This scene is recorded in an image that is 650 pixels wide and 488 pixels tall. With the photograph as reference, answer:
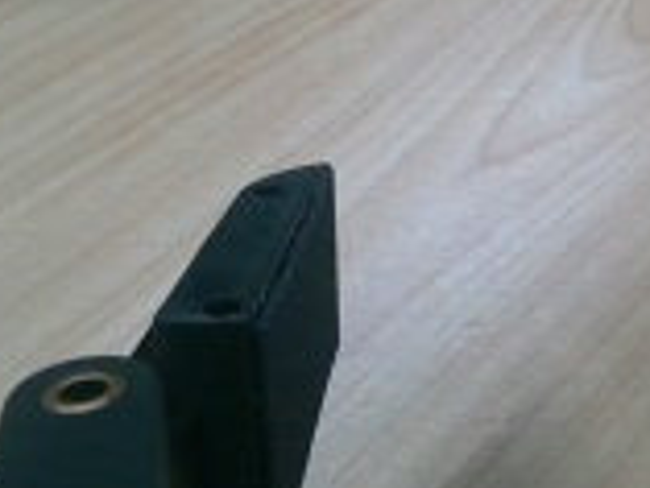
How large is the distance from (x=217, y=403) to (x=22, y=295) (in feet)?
0.291

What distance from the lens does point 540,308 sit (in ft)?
0.473

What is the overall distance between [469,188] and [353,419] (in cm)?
4.7

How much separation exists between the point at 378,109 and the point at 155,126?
0.042 m

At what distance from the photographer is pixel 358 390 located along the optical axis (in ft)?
0.457

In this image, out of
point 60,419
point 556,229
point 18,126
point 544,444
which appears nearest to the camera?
point 60,419

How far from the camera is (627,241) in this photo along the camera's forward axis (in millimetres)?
149

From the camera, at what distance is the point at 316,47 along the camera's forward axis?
0.594 ft

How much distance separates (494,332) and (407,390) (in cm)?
1.7

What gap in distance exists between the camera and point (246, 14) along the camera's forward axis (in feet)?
0.615

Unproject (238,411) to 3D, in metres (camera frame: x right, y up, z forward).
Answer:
(-0.007, -0.013, 0.075)

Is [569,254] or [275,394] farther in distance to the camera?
[569,254]

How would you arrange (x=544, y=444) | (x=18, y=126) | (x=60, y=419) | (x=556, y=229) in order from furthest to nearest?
1. (x=18, y=126)
2. (x=556, y=229)
3. (x=544, y=444)
4. (x=60, y=419)

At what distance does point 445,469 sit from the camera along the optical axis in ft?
0.431

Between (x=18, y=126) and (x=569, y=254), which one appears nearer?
(x=569, y=254)

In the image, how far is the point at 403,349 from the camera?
0.142 m

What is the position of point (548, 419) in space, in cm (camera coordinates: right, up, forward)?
(3.4, -2.6, 13.4)

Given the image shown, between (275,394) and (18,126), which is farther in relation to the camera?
(18,126)

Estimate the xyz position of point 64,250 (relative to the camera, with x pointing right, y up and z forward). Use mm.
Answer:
(-43, -1, 159)

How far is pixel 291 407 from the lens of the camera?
83 mm

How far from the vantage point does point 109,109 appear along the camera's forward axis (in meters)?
0.176
